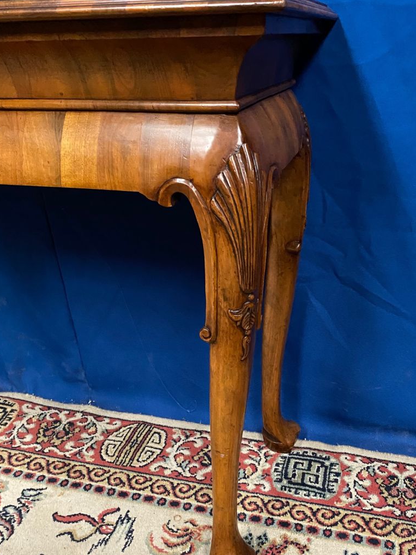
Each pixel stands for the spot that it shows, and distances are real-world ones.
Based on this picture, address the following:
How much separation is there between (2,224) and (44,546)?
2.20ft

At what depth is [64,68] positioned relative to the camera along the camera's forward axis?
61cm

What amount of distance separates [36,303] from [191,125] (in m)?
0.79

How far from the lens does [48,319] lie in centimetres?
125

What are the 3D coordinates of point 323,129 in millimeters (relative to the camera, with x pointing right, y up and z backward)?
(198, 252, -921)

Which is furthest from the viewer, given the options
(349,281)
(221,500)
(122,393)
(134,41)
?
(122,393)

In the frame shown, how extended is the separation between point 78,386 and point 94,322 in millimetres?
190

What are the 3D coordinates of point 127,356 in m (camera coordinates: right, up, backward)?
(-0.18, -0.18, -1.21)

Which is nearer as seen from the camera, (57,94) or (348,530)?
(57,94)

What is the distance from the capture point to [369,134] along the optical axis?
0.90 metres

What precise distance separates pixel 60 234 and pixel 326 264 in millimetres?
559

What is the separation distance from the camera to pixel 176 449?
3.65ft

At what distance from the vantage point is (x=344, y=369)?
1.06 m

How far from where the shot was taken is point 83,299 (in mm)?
1196

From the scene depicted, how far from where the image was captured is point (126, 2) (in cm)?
52

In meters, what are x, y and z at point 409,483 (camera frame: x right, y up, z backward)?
(0.39, -0.39, -0.99)

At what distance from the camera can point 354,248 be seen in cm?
97

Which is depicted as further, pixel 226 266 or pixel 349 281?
pixel 349 281

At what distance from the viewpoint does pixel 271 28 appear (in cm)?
55

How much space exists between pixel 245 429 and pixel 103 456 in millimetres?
313

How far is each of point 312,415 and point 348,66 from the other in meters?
0.68

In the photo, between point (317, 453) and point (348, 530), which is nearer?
point (348, 530)

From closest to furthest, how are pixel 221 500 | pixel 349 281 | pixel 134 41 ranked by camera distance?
1. pixel 134 41
2. pixel 221 500
3. pixel 349 281
